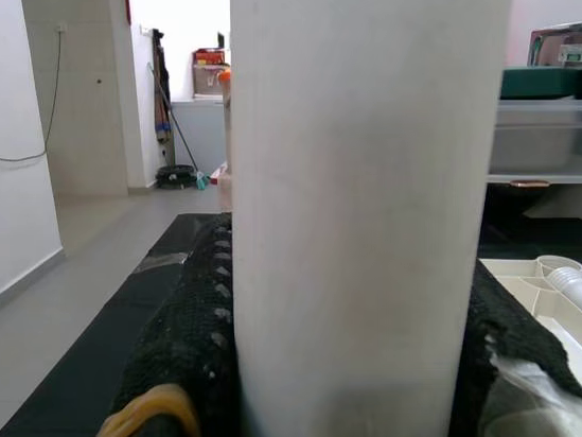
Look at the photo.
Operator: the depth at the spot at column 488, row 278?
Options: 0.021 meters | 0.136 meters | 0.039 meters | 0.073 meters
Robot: 0.073 meters
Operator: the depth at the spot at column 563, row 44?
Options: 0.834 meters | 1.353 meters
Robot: 0.834 meters
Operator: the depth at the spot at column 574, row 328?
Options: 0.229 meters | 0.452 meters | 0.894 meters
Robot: 0.452 meters
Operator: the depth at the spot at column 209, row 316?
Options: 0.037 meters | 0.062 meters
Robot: 0.062 meters
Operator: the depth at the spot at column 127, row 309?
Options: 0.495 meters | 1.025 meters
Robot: 0.495 meters
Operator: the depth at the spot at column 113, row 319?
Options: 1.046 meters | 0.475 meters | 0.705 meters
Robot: 0.475 meters
